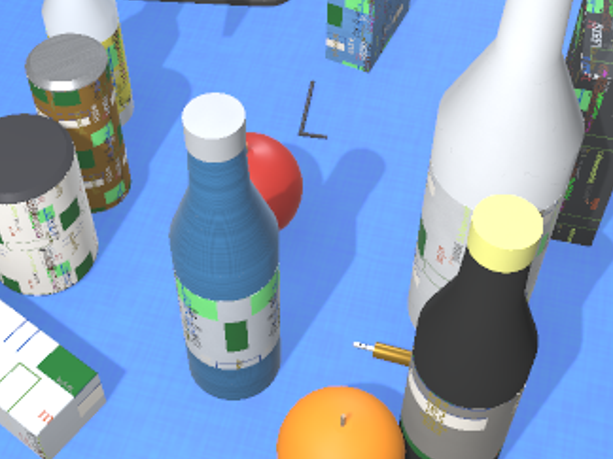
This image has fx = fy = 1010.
From where the picture was taken, the bottle near <507, 114> is about 500 mm away.
Between point <260, 272> and point <6, 48>, the object deeper in the scene is point <6, 48>.
In this photo, of point <343, 161> and point <547, 412>, the one closer to the camera is point <547, 412>.
The real-world distance between point <388, 414> and the bottle near <507, 114> is approximately 187 mm.
The camera is separated from point <439, 80> by 815 mm.
Along the camera's viewing axis, point <52, 448> is 610 mm out.
Looking through the camera, point <388, 414> is about 579 mm away.
